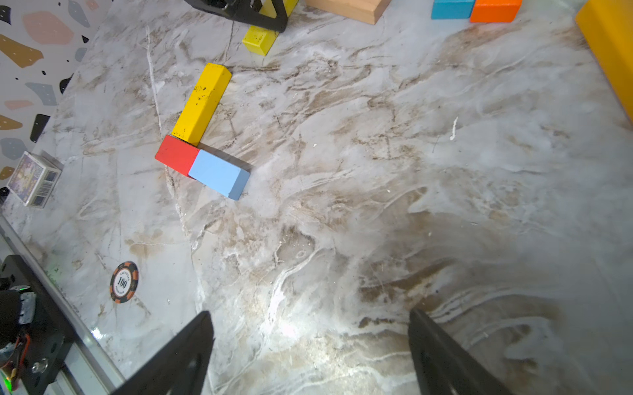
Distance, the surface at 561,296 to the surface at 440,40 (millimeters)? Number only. 189
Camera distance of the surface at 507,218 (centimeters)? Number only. 14.4
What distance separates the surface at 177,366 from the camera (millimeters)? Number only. 71
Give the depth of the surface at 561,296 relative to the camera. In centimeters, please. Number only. 12.7
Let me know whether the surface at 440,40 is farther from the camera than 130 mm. Yes.
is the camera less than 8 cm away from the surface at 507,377 No.
